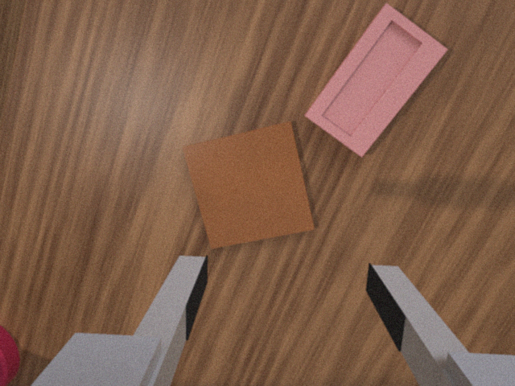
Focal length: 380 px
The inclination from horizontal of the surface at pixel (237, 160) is 0 deg.
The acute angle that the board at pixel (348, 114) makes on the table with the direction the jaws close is 57 deg.
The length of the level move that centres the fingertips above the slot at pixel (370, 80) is 0.094 m.
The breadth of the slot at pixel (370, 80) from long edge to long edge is 0.027 m.
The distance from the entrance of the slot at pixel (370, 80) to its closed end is 0.003 m.
